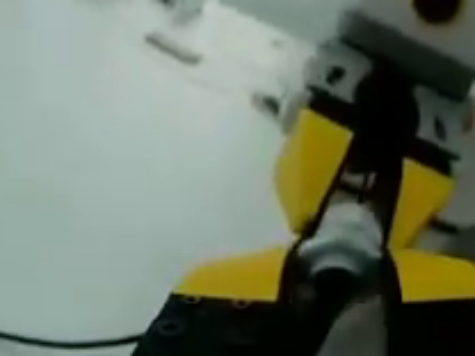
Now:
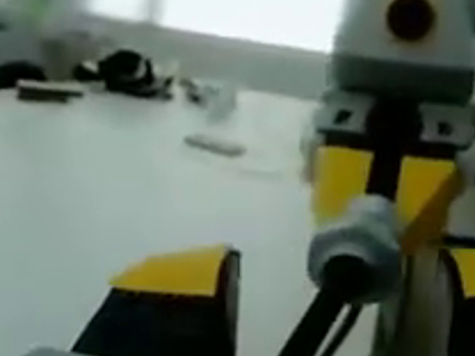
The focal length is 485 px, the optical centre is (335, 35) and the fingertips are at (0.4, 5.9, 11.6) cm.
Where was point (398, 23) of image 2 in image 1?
[423, 2]
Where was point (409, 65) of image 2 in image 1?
[422, 45]
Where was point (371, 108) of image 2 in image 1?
[365, 75]
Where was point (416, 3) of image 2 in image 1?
out of view
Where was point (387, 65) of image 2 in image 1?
[398, 37]
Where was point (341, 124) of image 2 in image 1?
[332, 84]
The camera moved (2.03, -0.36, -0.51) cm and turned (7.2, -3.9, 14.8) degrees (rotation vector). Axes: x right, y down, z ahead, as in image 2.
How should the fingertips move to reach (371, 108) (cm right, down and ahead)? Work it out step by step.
Same point in image 1: (365, 75)
Lens distortion: small
Without the rotation = (365, 75) rotated by (-7.2, 3.9, -14.8) degrees = (416, 124)
Shift in x = 416 - 371 = 45 px
Pixels from centre = 416 - 335 = 81 px
Depth = (focal length · move right - pixels from centre · move ahead) / shift = (485 · 2.03 - 81 · (-0.51)) / 45 = (984.55 - (-41.31)) / 45 = 1025.86 / 45 = 22.8 cm
Right of the camera = (x - centre x) · depth / focal length = (371 - 335) · 22.8 / 485 = 1.7 cm
Down from the camera = (y - centre y) · depth / focal length = (108 - 35) · 22.8 / 485 = 3.4 cm
From the fingertips = (right, down, depth) - fingertips = (1.7, 3.4, 22.8) - (0.4, 5.9, 11.6) = (1.3, -2.5, 11.2) cm
Would the fingertips close on that exact spot? no
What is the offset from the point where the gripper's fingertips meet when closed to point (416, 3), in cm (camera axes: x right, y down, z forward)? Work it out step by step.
Same point in image 1: out of view, so can't triangulate
Depth by eye ≈ 24.7 cm
Right of the camera = (x - centre x) · depth / focal length = (416 - 335) · 24.7 / 485 = 4.1 cm
Down from the camera = (y - centre y) · depth / focal length = (3 - 35) · 24.7 / 485 = -1.6 cm
From the fingertips = (right, down, depth) - fingertips = (4.1, -1.6, 24.7) - (0.4, 5.9, 11.6) = (3.7, -7.5, 13.1) cm
Would the fingertips close on that exact spot? no
